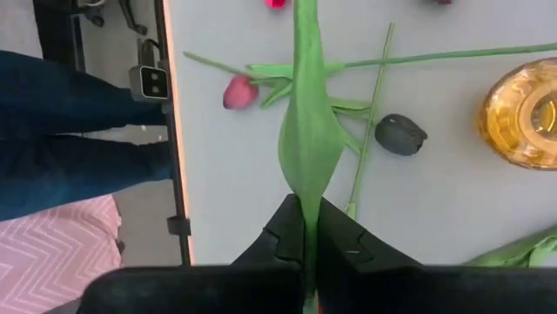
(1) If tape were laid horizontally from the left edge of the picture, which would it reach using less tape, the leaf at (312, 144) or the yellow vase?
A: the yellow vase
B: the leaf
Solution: B
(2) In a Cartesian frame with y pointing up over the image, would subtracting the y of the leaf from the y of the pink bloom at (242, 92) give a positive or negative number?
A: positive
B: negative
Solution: A
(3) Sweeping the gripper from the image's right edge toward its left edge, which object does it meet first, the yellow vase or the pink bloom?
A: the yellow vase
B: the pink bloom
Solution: A
